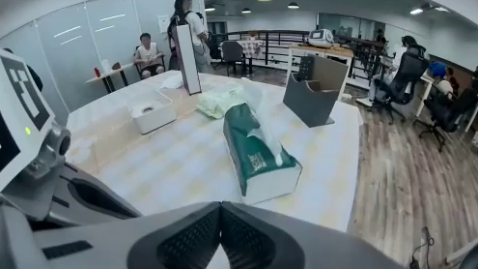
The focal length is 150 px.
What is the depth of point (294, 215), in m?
0.190
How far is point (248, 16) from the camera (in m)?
4.580
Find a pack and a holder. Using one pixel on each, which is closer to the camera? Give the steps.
Pack: at (255, 154), depth ≈ 18.4 cm
Holder: at (154, 114), depth ≈ 38.6 cm
Compare the depths: 18.4 < 38.6
Closer to the camera: pack
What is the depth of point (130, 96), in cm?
68.5
